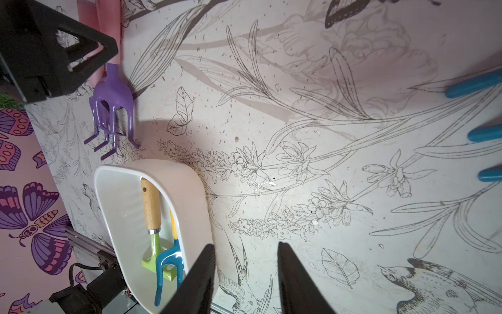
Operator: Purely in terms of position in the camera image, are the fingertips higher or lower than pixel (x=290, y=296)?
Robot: higher
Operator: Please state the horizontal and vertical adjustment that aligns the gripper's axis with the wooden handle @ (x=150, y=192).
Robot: left 15.0 cm / down 8.4 cm
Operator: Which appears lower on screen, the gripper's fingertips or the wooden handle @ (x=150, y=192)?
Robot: the gripper's fingertips
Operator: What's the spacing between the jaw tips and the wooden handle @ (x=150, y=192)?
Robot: 23.2 cm
